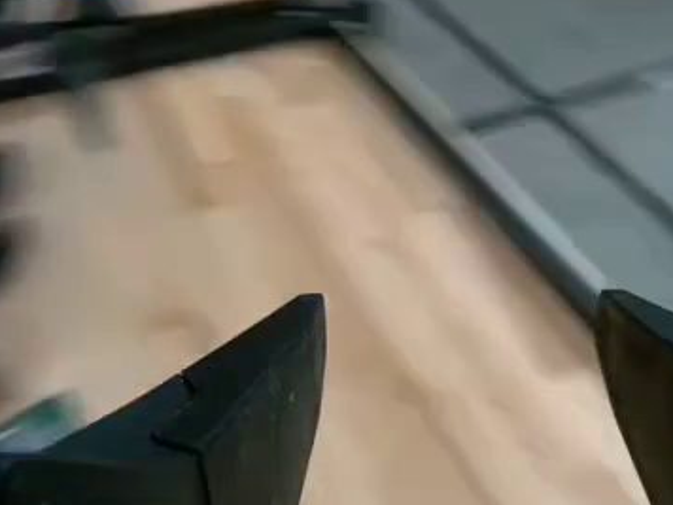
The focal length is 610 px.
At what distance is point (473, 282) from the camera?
0.450 m

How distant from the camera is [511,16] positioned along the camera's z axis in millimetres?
2450

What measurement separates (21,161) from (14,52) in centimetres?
13.8

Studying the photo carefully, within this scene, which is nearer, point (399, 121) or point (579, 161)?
point (399, 121)

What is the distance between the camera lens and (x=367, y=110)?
1.918 feet

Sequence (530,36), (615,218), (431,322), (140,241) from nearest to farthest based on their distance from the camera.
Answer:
(431,322), (140,241), (615,218), (530,36)

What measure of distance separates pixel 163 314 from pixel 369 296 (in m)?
0.139

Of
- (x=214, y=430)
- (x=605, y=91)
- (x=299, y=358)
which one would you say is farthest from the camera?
(x=605, y=91)

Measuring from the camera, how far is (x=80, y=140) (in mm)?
547

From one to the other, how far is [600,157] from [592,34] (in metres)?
0.811

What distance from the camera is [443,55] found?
2.228 metres

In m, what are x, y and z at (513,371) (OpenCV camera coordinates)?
(0.118, 0.079, 0.401)

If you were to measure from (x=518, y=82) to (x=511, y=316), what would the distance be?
1901 millimetres

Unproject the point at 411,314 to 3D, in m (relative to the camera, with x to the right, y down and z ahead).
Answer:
(0.053, 0.043, 0.431)

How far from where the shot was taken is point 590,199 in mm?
1744

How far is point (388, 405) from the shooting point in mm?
387

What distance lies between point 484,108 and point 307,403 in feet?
6.736

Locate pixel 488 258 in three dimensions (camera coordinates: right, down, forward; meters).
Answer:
(0.118, 0.004, 0.466)

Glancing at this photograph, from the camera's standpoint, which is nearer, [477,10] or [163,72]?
[163,72]

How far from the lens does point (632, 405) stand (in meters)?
0.098

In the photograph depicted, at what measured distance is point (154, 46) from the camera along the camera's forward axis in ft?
2.045

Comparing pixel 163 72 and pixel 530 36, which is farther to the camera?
pixel 530 36

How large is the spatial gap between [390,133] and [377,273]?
0.547ft
